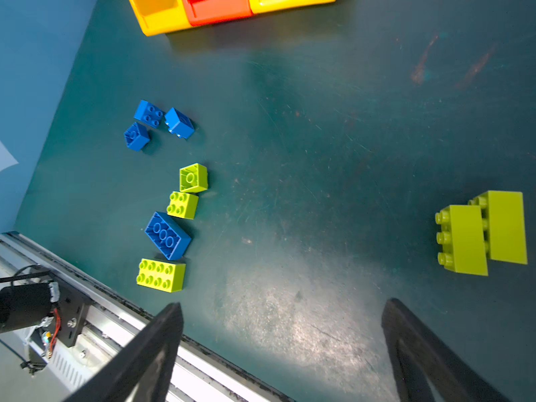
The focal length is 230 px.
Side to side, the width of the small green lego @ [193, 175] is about 38 mm.
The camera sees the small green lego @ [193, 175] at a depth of 304 mm.
